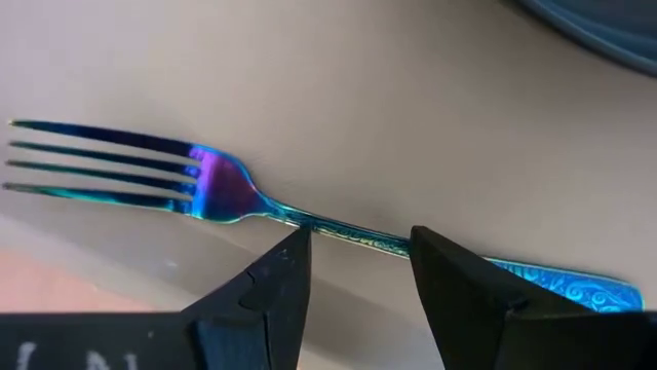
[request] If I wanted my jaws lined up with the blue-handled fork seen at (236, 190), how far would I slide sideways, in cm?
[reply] left: 4.3
